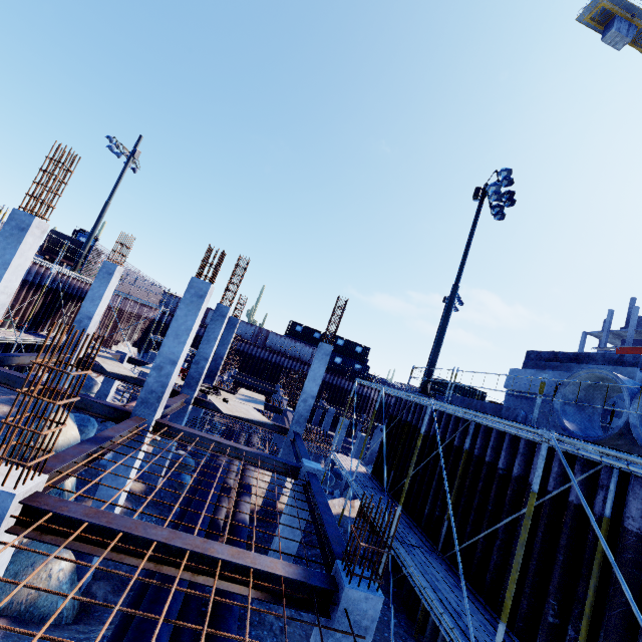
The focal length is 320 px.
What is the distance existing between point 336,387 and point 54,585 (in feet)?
109

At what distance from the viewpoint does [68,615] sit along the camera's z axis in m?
7.61

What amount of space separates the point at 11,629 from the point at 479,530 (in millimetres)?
9197

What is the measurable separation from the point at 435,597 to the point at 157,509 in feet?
36.8

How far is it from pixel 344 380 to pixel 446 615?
33604mm

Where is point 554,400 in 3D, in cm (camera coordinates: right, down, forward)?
(588, 201, 809)

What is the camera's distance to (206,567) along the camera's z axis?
4.45 metres

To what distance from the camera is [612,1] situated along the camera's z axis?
34.8 meters

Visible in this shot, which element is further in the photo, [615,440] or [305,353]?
[305,353]

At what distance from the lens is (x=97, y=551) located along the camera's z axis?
4.20 metres

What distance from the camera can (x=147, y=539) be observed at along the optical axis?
13.9 feet

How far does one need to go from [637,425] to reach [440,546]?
230 inches

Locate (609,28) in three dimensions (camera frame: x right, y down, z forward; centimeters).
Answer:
(3187, -3231, 3547)

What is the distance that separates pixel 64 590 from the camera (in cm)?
762

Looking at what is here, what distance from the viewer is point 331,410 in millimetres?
29594

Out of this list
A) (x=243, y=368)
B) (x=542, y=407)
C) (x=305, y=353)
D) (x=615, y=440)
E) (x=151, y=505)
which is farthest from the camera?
(x=305, y=353)

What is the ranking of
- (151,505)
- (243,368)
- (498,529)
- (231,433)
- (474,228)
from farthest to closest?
(243,368)
(231,433)
(474,228)
(151,505)
(498,529)

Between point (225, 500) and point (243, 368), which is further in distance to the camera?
point (243, 368)

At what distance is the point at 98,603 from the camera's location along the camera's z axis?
3268 millimetres

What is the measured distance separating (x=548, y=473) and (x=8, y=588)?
12424mm

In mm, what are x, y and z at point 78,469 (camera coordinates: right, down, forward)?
(-4440, 2730, 5883)

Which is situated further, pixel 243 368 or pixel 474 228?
pixel 243 368

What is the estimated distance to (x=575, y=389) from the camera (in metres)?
7.99
